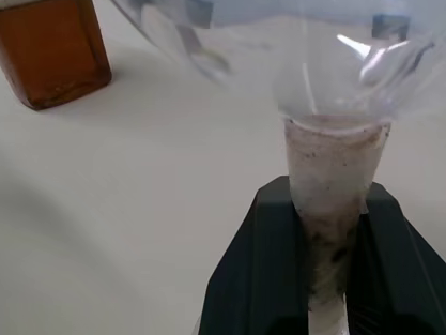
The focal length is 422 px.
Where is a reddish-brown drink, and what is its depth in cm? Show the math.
Pixel: (48, 47)
Opposite edges: (30, 2), (61, 103)
Span in the image = sqrt((61 - 30)^2 + (103 - 2)^2) = 106 px
Physical span ≈ 6.3 cm
Depth = focal length * physical span / span in the image = 422 * 6.3 / 106 = 25.1 cm
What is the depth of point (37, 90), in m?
0.259
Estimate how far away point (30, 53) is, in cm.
24.9
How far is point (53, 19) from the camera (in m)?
0.251
